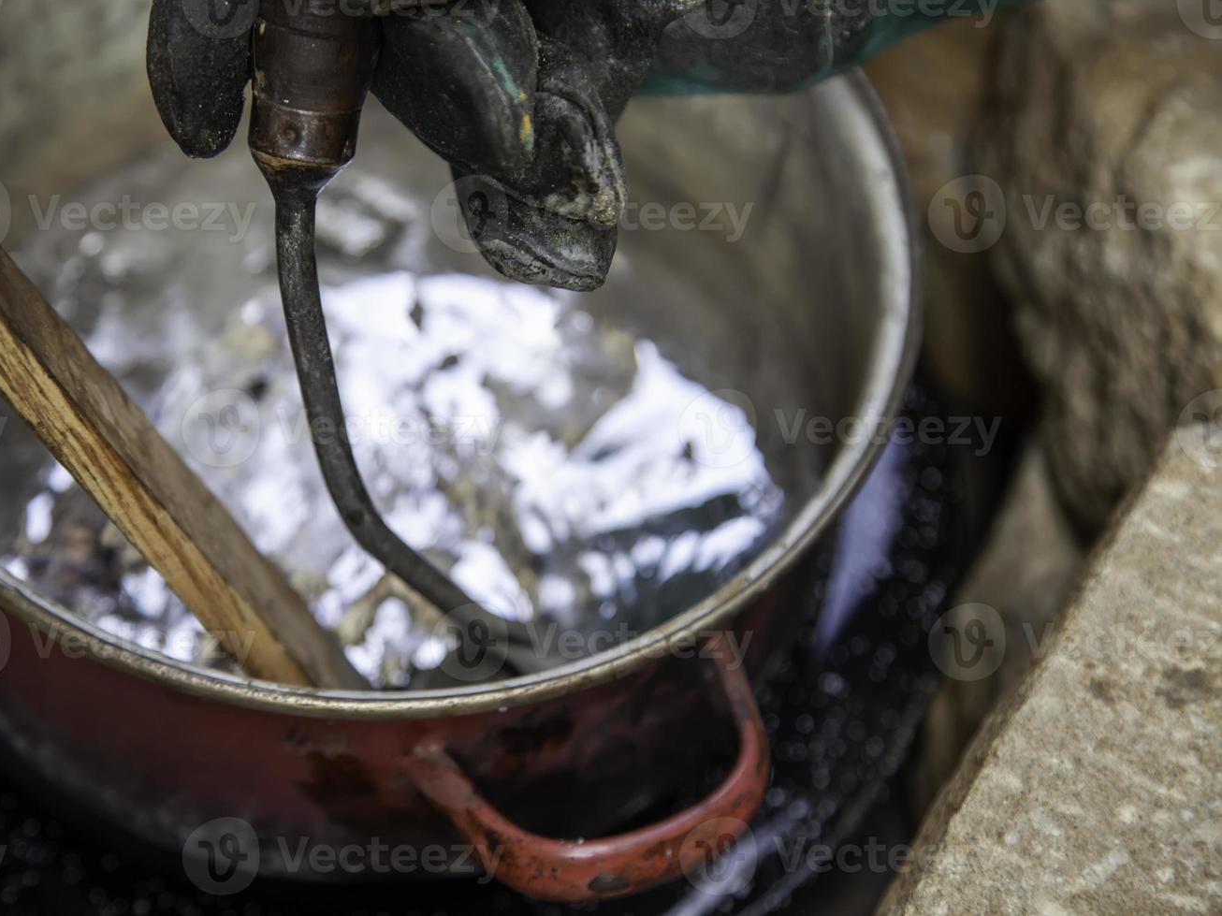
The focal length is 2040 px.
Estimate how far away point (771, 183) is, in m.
0.54
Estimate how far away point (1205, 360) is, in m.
0.50
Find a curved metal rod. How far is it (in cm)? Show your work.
Location: (341, 450)
Opposite edges: (271, 182), (516, 669)
Span in pixels = √((516 − 271)² + (669 − 182)²) = 545 px
Physical span ≈ 11.0 cm
Depth = focal length × physical span ÷ span in pixels = 2040 × 11.0 ÷ 545 = 41.2 cm
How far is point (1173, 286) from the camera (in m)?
0.51
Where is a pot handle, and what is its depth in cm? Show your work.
Location: (619, 850)
Opposite edges: (474, 845), (765, 787)
Span in pixels = √((765 − 474)² + (845 − 787)²) = 297 px
Physical span ≈ 6.1 cm
Depth = focal length × physical span ÷ span in pixels = 2040 × 6.1 ÷ 297 = 41.9 cm
